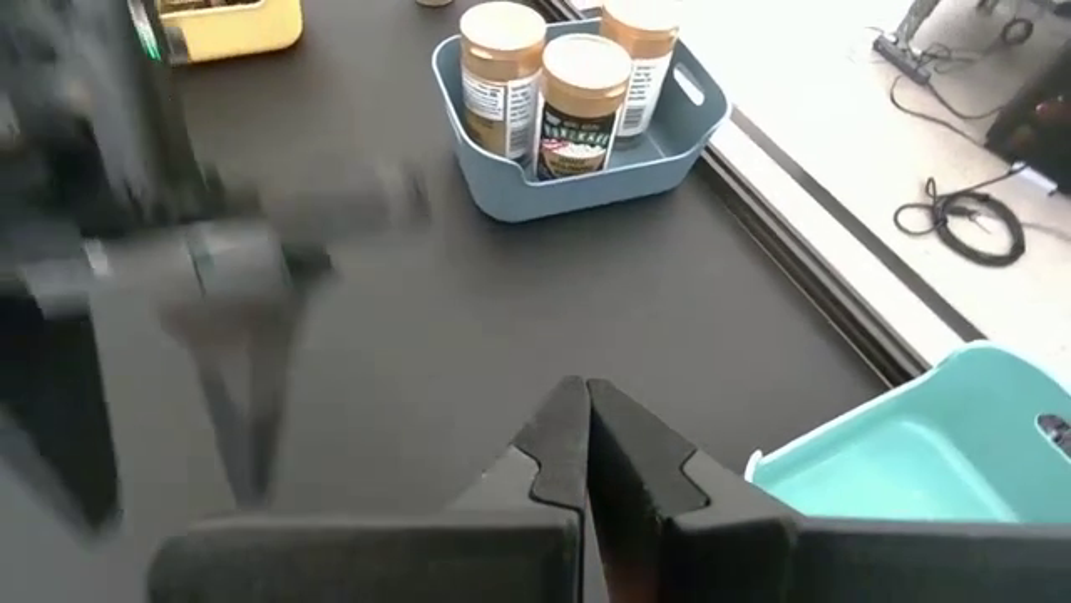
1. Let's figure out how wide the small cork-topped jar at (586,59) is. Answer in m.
0.051 m
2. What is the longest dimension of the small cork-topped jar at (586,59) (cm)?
9.3 cm
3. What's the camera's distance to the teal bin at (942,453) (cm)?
34.0 cm
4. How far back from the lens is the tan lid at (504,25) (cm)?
36.5 cm
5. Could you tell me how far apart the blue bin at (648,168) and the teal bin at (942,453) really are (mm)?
270 mm
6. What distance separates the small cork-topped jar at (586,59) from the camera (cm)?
35.3 cm
